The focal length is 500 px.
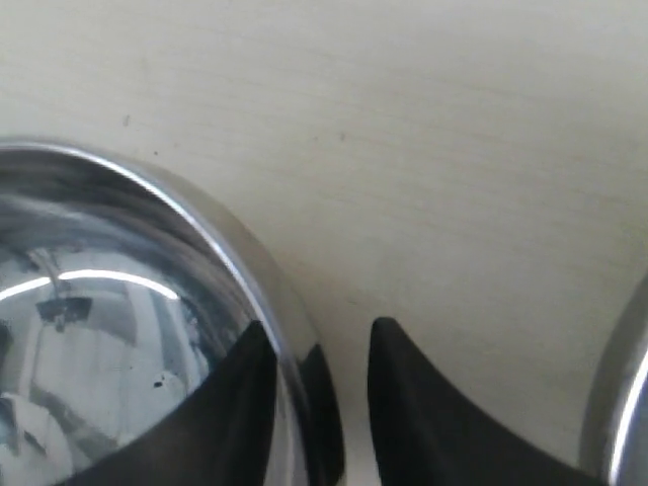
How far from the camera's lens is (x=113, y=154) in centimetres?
17.5

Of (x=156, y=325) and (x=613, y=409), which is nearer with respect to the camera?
(x=613, y=409)

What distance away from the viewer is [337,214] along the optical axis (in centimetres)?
14.9

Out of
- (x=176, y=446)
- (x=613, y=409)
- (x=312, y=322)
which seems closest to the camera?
(x=176, y=446)

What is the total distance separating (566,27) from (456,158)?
0.141 ft

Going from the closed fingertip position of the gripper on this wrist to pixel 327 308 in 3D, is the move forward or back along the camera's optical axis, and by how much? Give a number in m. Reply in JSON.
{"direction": "forward", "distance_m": 0.028}

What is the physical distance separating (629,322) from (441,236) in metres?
0.049

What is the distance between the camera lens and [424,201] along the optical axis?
141 mm

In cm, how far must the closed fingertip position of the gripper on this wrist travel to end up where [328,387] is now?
3.0

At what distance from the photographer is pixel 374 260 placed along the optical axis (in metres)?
0.145

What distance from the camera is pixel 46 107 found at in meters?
0.186

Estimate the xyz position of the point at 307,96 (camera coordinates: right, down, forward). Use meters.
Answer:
(-0.005, -0.039, 0.153)

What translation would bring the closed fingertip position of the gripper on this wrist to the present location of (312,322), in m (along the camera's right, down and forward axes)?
(-0.003, -0.002, 0.029)

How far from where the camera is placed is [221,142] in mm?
162

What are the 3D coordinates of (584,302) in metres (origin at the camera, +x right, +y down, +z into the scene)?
(0.066, 0.020, 0.127)

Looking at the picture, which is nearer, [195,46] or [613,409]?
[613,409]

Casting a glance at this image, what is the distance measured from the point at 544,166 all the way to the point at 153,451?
4.44 inches

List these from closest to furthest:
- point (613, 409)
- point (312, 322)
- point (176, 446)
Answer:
point (176, 446) → point (613, 409) → point (312, 322)

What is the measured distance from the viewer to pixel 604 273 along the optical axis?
12.6cm

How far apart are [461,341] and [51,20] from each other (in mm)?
182

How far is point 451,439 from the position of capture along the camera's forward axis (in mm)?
70

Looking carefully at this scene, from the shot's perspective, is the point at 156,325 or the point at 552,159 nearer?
the point at 552,159

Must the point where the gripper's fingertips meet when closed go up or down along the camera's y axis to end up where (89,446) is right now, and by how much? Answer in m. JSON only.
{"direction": "down", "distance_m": 0.036}

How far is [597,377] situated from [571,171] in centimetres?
5.2

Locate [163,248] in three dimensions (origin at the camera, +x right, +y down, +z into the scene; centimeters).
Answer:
(-4.9, 0.8, 15.3)

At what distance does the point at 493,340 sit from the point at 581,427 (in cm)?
2.9

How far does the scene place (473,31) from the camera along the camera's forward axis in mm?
139
